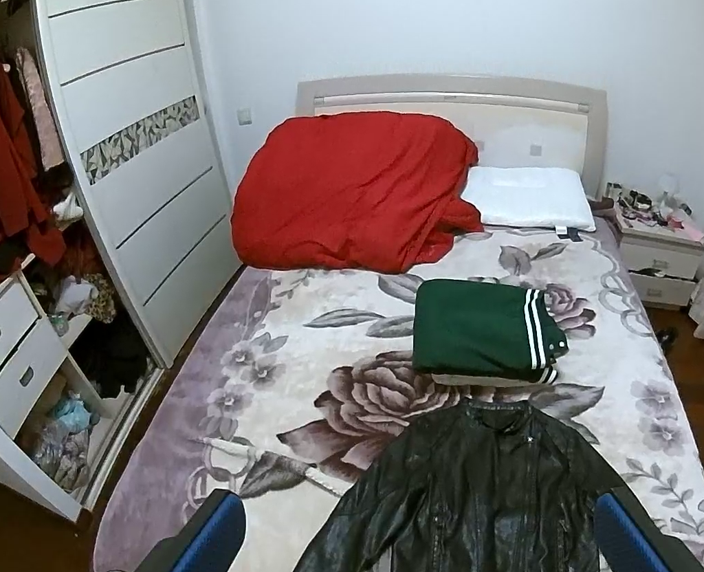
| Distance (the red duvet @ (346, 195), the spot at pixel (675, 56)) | 6 ft |
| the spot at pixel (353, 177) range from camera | 6 ft |
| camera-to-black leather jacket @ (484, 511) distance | 3 ft |
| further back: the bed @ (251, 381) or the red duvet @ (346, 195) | the red duvet |
